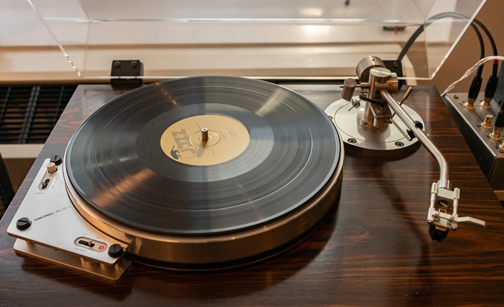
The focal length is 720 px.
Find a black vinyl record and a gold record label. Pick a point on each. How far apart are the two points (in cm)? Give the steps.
Black vinyl record: pixel (199, 172), depth: about 75.1 cm
Gold record label: pixel (201, 148), depth: about 79.3 cm
Gap across the image: about 2.6 cm
Depth gap = 79.3 - 75.1 = 4.2 cm
Straight-line distance = sqrt(gap across the image^2 + depth gap^2) = sqrt(2.6^2 + 4.2^2) = 4.9 cm
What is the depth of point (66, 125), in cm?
89.2
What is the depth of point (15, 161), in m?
1.066
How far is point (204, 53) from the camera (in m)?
1.011
